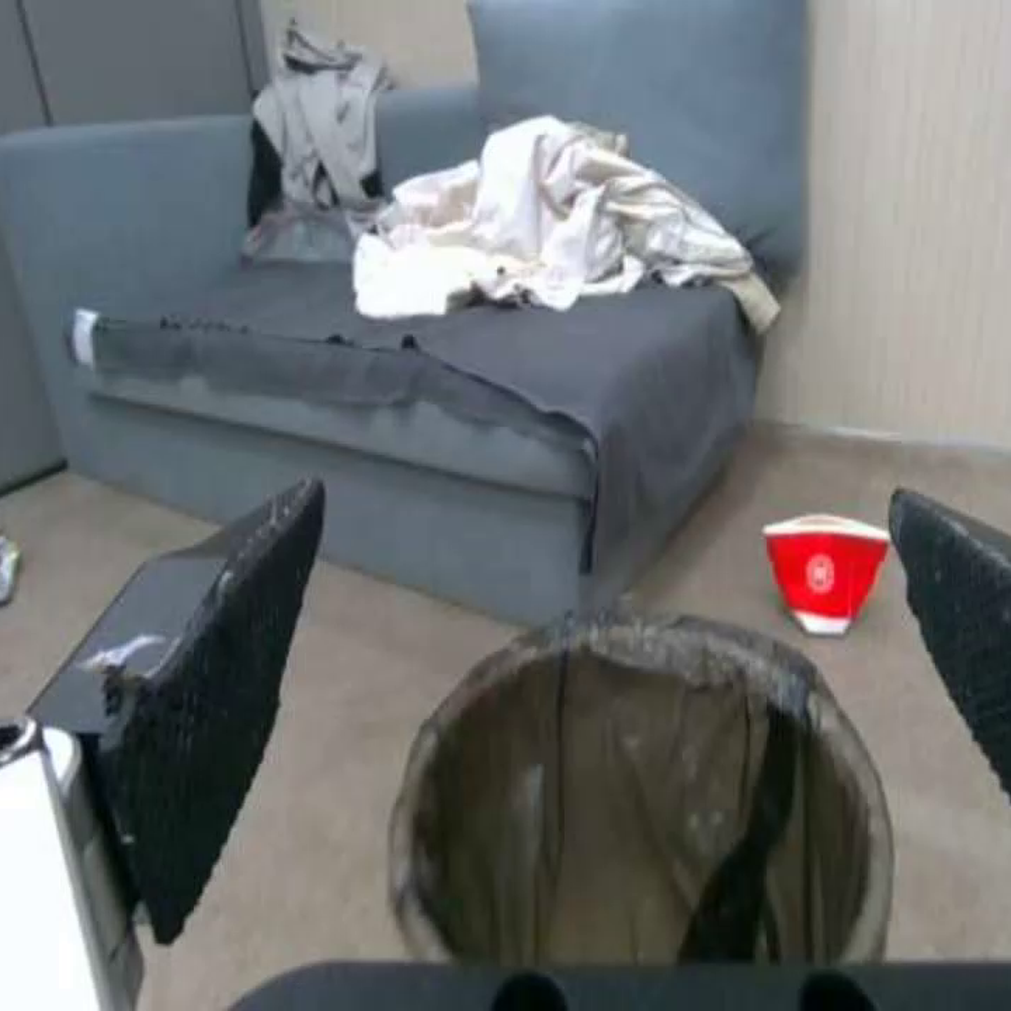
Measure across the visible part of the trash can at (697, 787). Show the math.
Real span ≈ 24.7 cm
Opposite edges: (400, 791), (880, 786)
Apparent span = √((880 - 400)² + (791 - 786)²) = 480 px
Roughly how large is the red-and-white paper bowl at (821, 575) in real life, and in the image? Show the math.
Real span ≈ 12.2 cm
Opposite edges: (775, 575), (876, 575)
Apparent span = 876 - 775 = 101 px
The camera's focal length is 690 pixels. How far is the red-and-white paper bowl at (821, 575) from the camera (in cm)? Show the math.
Distance = focal length × real span / apparent span = 690 × 12.2 / 101 = 83.3 cm
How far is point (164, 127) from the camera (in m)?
1.55
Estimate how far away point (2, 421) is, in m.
1.52
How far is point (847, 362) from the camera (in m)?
1.35
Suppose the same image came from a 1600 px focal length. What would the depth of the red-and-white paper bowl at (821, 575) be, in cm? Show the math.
Distance = focal length × real span / apparent span = 1600 × 12.2 / 101 = 193.3 cm
